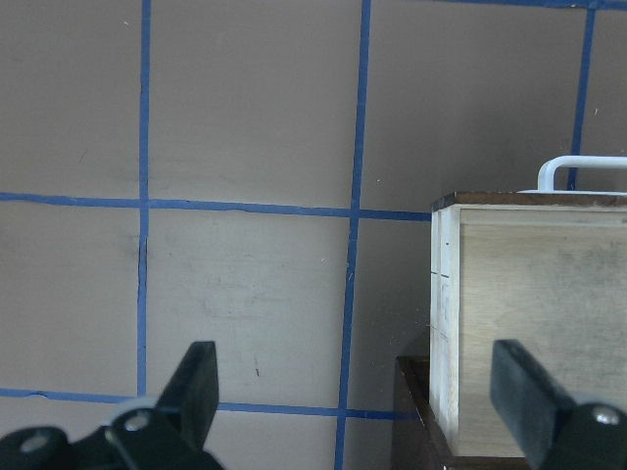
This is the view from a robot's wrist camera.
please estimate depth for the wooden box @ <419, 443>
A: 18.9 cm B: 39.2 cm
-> B
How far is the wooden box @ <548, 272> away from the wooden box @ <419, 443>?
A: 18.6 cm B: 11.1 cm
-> A
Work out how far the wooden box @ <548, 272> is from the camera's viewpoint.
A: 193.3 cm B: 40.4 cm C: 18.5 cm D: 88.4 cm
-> B
